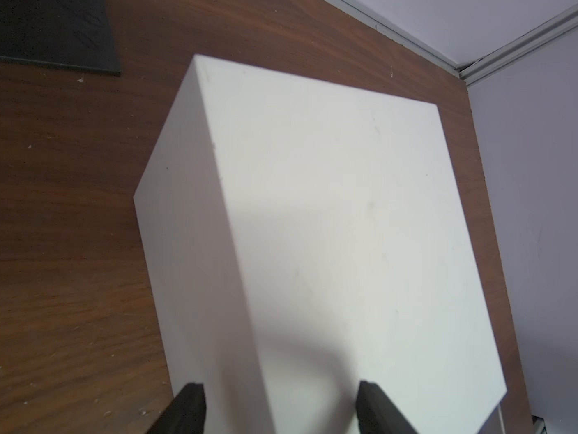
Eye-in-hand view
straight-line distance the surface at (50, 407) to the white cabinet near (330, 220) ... 189mm.
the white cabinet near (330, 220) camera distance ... 103mm.
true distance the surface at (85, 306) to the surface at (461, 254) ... 230mm.
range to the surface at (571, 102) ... 544mm.
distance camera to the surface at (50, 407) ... 149mm.
